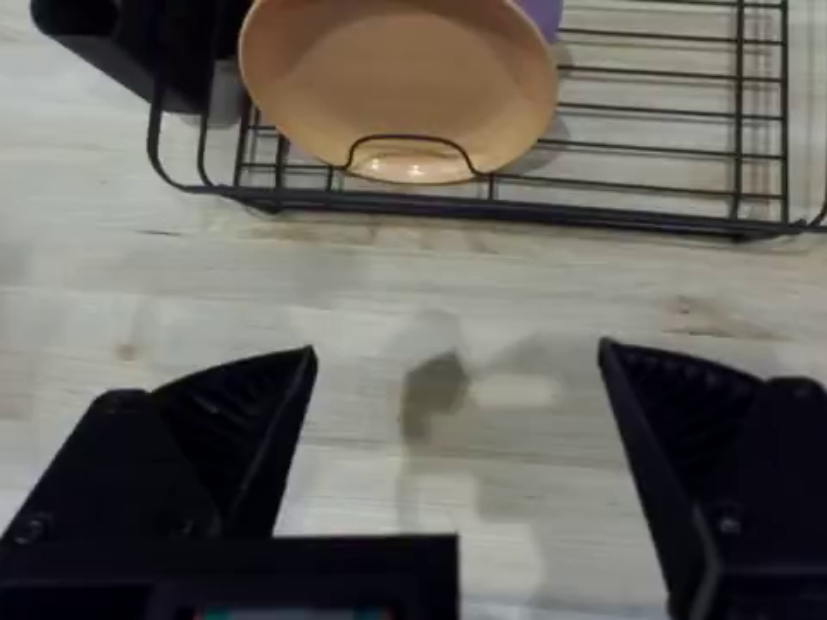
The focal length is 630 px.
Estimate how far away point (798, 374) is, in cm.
40.2
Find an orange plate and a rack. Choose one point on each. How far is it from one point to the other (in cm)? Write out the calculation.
Orange plate: pixel (362, 68), depth ≈ 36.0 cm
Rack: pixel (707, 181), depth ≈ 42.0 cm
Offset in the image plane ≈ 22.8 cm
Depth offset = 42.0 - 36.0 = 6.0 cm
Distance = sqrt(offset in the image plane^2 + depth offset^2) = sqrt(22.8^2 + 6.0^2) = 23.6 cm
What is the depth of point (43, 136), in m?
0.452
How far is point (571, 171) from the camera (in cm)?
42.7
